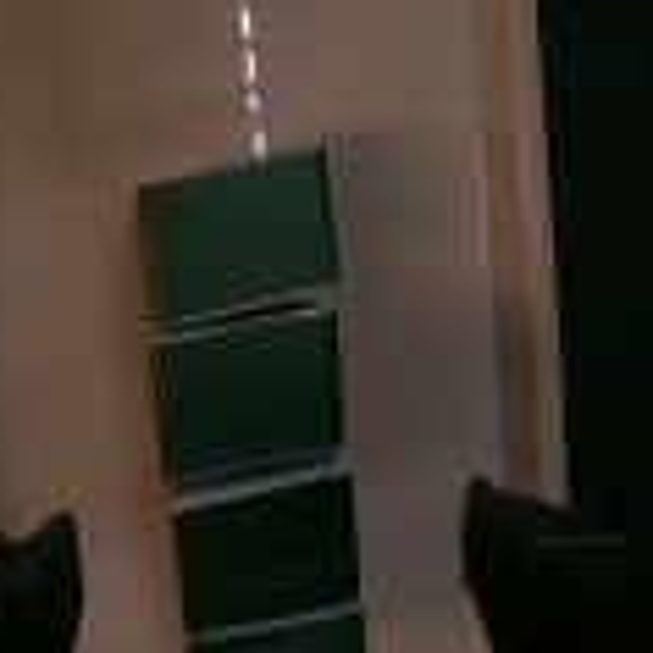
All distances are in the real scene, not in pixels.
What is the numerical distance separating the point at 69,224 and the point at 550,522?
13.6cm

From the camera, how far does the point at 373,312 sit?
0.233 metres

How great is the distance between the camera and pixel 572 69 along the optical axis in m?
0.242

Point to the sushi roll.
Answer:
(257, 390)

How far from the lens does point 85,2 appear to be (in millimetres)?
212

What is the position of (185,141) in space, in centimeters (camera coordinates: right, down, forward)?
(-3.6, -3.5, 21.9)

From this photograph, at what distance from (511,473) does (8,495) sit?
0.135 m

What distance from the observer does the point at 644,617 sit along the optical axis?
0.100 meters

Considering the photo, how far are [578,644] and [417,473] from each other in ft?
0.421

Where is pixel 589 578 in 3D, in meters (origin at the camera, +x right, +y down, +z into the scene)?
(0.032, 0.023, 0.109)

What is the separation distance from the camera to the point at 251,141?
22.3 cm

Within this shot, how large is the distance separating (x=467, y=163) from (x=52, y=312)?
111 millimetres

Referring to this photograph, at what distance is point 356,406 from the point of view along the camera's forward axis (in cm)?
23.5

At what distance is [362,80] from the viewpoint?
22.9 centimetres

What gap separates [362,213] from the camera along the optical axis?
0.758 ft
